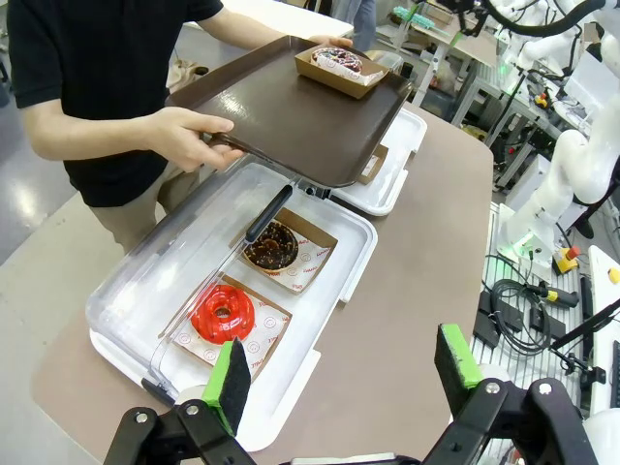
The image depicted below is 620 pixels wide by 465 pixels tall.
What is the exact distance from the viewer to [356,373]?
1.667 feet

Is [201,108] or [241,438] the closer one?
[241,438]

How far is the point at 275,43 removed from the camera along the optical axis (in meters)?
0.612

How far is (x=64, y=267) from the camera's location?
134.4 cm

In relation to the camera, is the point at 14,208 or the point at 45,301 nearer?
the point at 45,301

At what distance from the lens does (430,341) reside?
1.858 feet

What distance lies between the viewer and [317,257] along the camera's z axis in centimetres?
60.1

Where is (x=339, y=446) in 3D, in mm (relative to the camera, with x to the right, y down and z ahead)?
(44, 296, 436)

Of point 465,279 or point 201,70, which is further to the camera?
point 201,70

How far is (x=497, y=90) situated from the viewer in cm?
193.4

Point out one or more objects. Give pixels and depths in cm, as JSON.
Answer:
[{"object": "tray", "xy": [292, 116], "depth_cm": 51.8}]

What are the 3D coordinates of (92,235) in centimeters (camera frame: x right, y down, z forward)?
(-104.5, -0.7, 147.5)

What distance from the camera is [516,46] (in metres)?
2.021

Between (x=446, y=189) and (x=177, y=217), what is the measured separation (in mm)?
626

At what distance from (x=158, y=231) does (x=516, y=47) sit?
8.986ft

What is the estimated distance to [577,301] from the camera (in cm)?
86.5

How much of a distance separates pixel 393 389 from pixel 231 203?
1.390ft

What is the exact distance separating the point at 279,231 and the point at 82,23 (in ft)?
1.532
